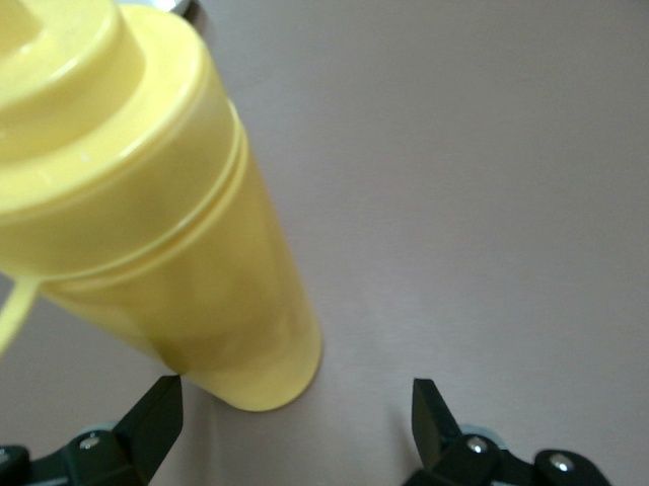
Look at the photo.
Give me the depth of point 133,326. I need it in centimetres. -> 10.3 cm
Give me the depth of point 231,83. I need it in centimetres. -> 33.0 cm
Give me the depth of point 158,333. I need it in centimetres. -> 10.9 cm
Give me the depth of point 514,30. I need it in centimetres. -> 31.4 cm
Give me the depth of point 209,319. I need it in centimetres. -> 11.3 cm
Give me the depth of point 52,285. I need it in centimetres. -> 8.5 cm
